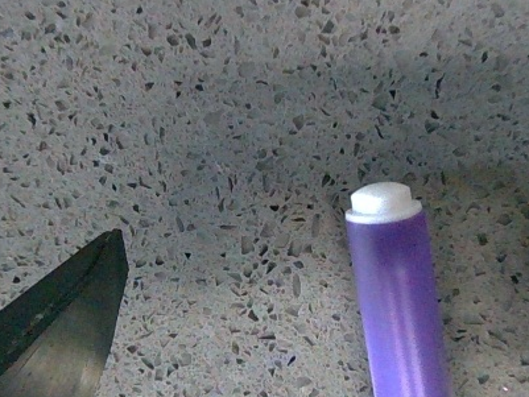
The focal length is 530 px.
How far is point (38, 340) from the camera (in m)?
0.069
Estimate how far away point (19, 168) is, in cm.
11.7
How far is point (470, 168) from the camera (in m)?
0.107
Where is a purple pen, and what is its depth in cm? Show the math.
Location: (384, 220)
Edge pixels: (363, 324), (438, 313)
Apparent span = sqrt((438 - 363)^2 + (324 - 313)^2) = 76 px
True span: about 1.4 cm
Distance = focal length * true span / apparent span = 530 * 1.4 / 76 = 9.8 cm
